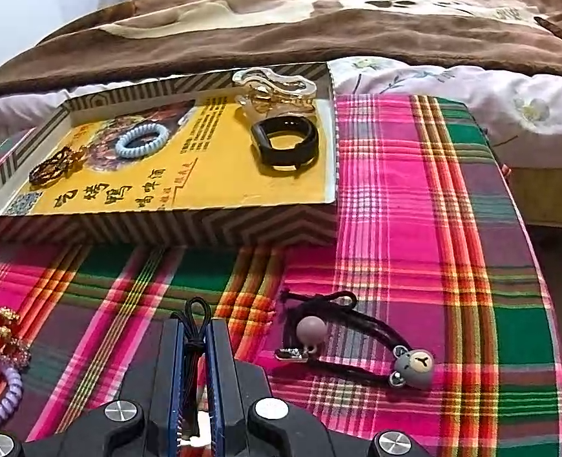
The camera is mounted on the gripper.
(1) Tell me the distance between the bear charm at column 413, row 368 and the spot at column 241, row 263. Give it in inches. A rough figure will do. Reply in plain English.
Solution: It comes to 5 in.
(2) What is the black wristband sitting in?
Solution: the open box with zigzag-patterned sides
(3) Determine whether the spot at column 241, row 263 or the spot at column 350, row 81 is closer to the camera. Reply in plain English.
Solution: The spot at column 241, row 263 is in front.
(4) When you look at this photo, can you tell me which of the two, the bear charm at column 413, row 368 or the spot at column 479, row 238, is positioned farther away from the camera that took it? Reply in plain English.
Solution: That would be the spot at column 479, row 238.
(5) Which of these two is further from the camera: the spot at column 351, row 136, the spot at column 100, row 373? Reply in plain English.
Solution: The spot at column 351, row 136 is further away.
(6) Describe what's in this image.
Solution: A gripper is over a bright plaid cloth with hair ties on it and a patterned open box holding a few accessories, with a bed behind.
